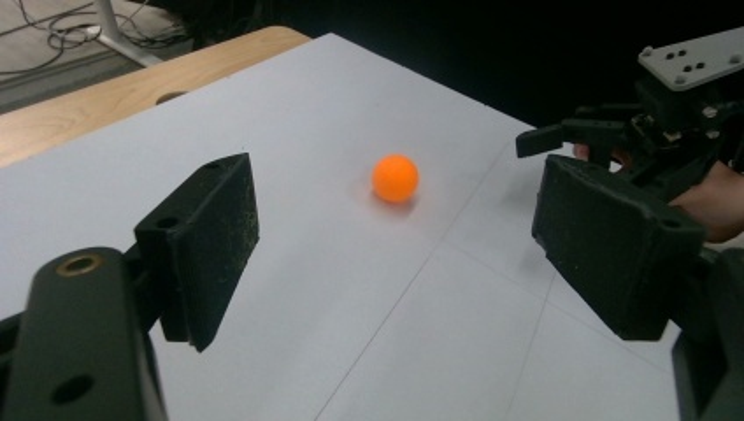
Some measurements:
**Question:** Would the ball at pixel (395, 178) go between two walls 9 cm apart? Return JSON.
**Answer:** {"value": true}

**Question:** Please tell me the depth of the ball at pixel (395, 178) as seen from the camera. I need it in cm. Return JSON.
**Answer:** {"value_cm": 31.1}

